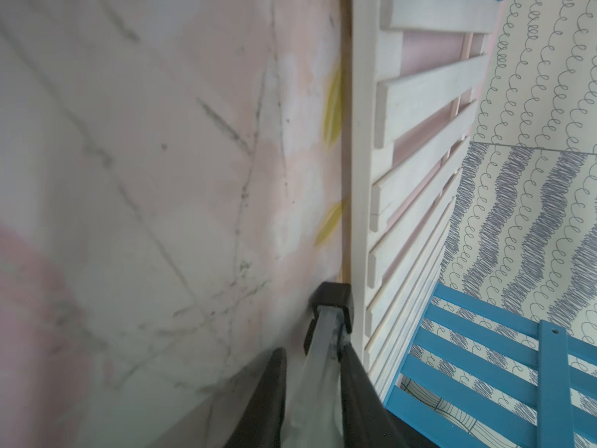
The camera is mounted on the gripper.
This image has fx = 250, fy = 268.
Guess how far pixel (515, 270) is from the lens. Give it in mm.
I'd estimate 371 mm.
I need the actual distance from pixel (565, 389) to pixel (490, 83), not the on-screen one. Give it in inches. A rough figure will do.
Roughly 15 in.
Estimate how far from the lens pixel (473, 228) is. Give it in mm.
Looks like 402 mm.
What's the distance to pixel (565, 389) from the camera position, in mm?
209 mm from the camera.
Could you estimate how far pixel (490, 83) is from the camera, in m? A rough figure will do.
Roughly 0.37 m.
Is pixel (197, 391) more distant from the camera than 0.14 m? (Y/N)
N.
